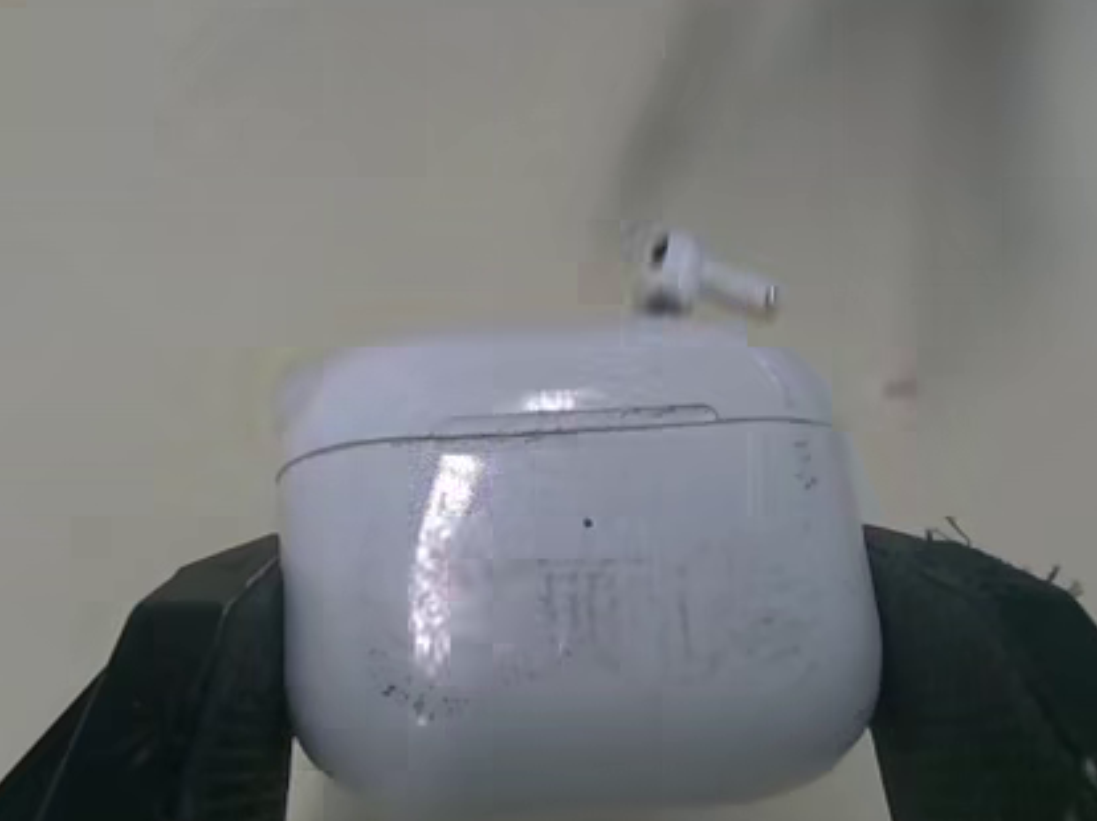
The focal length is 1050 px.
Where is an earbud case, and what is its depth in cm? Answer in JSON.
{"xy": [578, 562], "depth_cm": 8.3}
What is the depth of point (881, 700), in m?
0.092
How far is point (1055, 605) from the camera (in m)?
0.077
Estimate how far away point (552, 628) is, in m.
0.081
